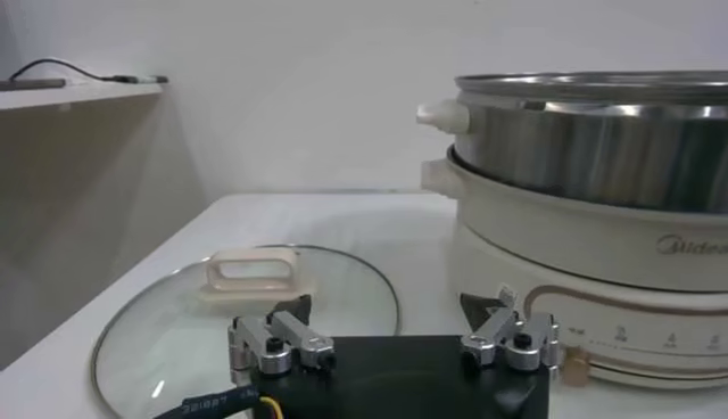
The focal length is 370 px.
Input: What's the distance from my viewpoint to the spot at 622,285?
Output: It's about 25.0 cm away.
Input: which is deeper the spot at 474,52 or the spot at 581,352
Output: It would be the spot at 474,52.
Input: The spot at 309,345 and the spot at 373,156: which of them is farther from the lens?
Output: The farther one is the spot at 373,156.
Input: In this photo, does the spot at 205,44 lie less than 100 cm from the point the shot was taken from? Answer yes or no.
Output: Yes
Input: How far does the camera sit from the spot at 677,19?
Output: I'd estimate 58.3 cm.
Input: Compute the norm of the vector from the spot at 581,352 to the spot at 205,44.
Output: Roughly 69.7 cm in a straight line.
